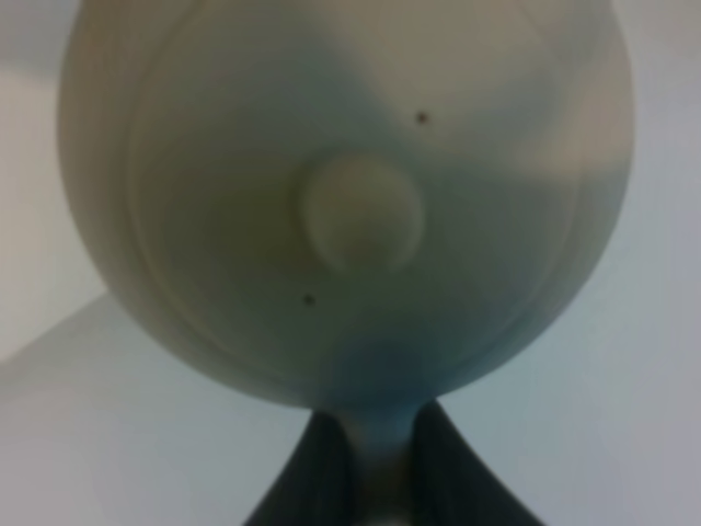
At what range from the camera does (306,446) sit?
100 millimetres

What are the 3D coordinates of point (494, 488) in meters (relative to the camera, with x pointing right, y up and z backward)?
(0.018, -0.029, -0.087)

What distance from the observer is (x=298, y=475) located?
92 mm

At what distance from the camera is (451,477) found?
0.294 ft

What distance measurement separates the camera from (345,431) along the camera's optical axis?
0.348 feet

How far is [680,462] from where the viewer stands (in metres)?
0.244

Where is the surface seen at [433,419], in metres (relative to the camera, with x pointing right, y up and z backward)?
(0.013, -0.025, -0.108)

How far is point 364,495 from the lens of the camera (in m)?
0.108

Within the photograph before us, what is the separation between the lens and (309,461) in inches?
3.76

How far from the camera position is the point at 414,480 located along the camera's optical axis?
4.18 inches
